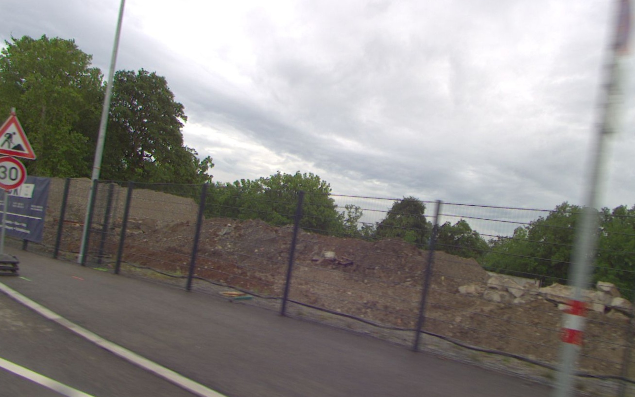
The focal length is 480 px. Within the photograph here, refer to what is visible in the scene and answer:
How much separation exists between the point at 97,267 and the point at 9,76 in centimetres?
6361

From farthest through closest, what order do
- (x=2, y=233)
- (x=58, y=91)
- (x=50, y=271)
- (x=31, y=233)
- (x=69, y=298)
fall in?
(x=58, y=91), (x=2, y=233), (x=31, y=233), (x=50, y=271), (x=69, y=298)

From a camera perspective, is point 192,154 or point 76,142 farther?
point 192,154

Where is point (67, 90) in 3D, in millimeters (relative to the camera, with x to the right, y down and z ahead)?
(-29604, -12144, 59083)

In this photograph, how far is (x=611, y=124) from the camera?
3044mm

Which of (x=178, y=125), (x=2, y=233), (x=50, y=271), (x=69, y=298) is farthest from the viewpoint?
(x=178, y=125)

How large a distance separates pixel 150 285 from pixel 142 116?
6564cm

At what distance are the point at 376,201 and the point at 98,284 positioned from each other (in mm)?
5718

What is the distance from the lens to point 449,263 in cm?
2577

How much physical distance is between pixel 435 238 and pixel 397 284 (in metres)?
14.8

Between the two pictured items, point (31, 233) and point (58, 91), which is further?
point (58, 91)

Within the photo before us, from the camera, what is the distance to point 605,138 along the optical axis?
10.0 feet

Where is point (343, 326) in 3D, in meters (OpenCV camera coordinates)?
(0.44, 2.06, 7.85)

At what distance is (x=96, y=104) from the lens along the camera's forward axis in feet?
212

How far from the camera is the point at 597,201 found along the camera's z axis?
3.01 metres

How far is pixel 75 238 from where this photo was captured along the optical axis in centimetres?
2657

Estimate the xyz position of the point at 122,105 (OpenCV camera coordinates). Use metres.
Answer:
(-26.20, -11.93, 66.74)

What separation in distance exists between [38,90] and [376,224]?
202 ft

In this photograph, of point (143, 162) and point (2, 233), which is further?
point (143, 162)

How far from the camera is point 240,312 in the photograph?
25.9ft

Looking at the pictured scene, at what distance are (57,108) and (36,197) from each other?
52.2 m

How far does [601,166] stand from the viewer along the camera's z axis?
3035mm

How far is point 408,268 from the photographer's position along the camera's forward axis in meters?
22.9
